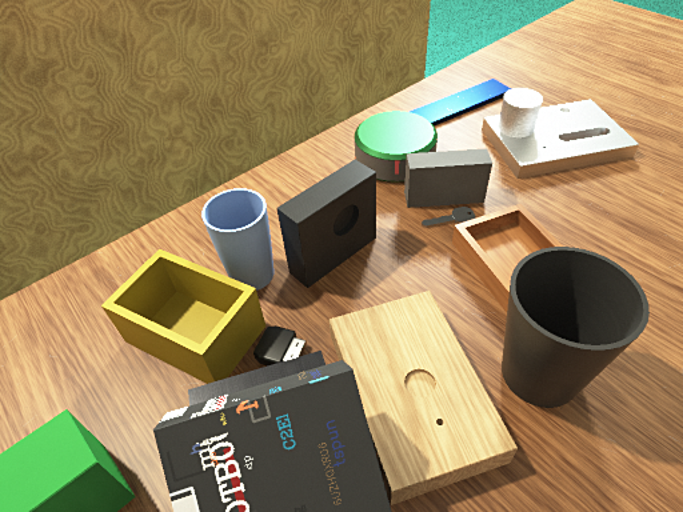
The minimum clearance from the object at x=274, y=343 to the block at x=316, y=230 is 0.049 m.
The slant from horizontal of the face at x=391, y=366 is 0 deg.
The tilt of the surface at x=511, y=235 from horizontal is 0 deg.
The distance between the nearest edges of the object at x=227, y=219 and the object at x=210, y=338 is 0.017 m.
